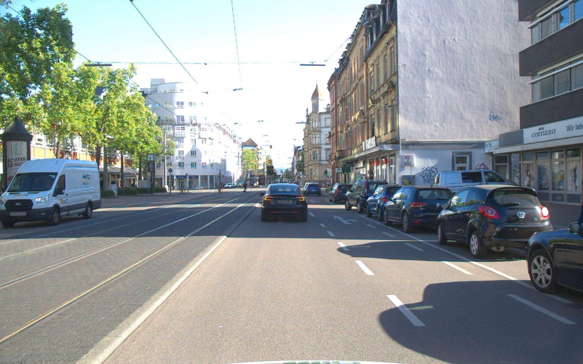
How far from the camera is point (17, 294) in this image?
7168 millimetres

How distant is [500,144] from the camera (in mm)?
29480

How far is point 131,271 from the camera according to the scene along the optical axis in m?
8.85

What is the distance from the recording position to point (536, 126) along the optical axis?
82.7ft

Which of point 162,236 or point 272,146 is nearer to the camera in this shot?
point 162,236

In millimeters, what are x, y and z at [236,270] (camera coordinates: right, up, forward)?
(-1088, -1595, 8988)

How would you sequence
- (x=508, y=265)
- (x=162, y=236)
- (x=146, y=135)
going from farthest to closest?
(x=146, y=135)
(x=162, y=236)
(x=508, y=265)

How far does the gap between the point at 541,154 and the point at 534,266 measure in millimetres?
24713

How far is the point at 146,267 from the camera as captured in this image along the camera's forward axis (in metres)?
9.34

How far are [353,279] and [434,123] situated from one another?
2845 centimetres

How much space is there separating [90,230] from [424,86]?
25680 millimetres

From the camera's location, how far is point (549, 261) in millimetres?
7043

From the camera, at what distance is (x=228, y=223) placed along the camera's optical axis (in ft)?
58.0

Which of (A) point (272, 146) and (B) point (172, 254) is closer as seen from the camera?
(B) point (172, 254)

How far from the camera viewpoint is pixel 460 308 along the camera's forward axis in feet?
21.3

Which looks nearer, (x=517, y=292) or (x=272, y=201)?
(x=517, y=292)

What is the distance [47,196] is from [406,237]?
1394 centimetres

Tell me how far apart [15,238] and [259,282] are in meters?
10.1

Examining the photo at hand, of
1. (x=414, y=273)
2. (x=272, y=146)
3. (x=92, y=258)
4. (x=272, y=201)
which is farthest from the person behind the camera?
(x=272, y=146)

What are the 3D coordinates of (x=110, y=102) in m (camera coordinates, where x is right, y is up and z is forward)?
(-21.19, 8.31, 56.03)

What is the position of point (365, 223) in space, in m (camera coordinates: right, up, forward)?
(2.69, -1.65, 18.97)

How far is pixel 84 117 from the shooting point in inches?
2108

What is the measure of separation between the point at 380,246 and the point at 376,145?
24.5 metres
